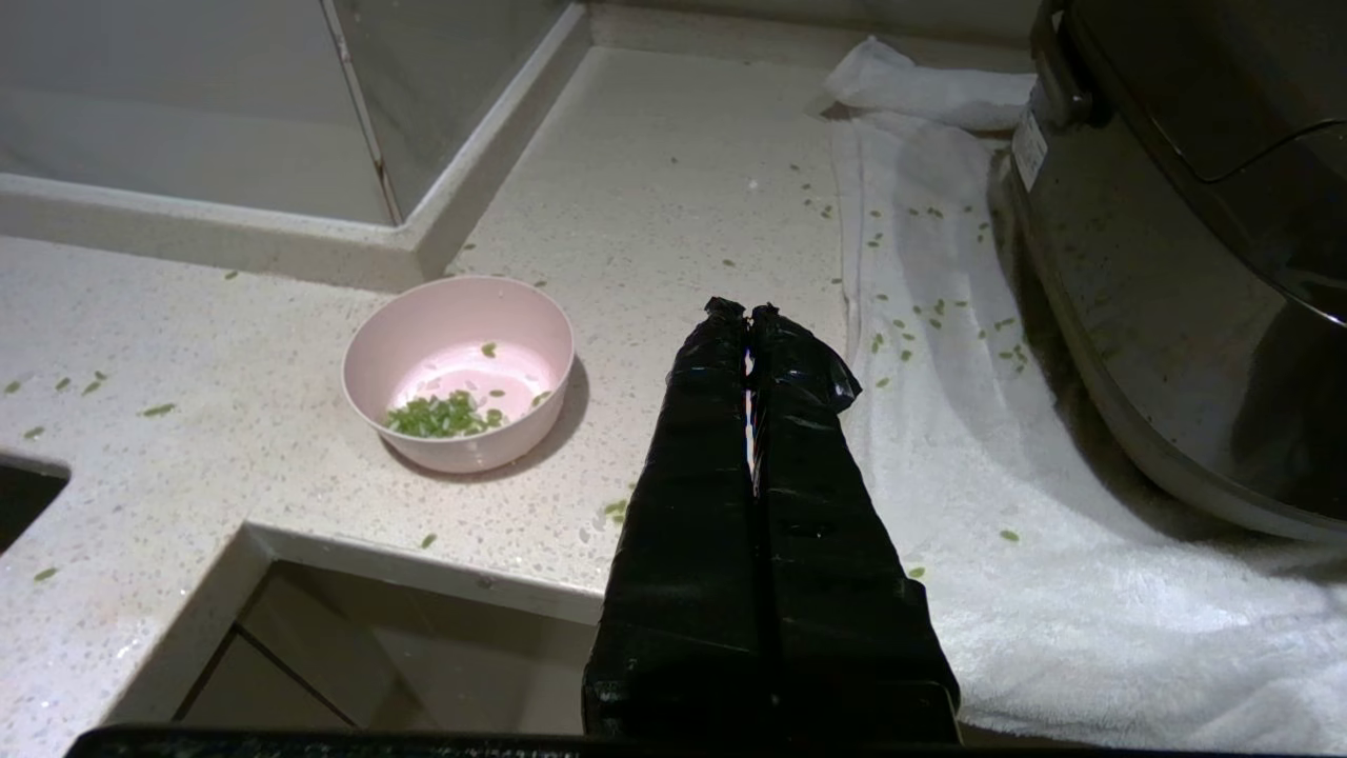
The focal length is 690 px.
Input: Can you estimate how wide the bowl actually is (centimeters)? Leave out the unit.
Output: 11.8
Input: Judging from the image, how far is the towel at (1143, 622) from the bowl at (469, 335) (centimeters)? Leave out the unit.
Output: 37.9
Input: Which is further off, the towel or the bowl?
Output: bowl
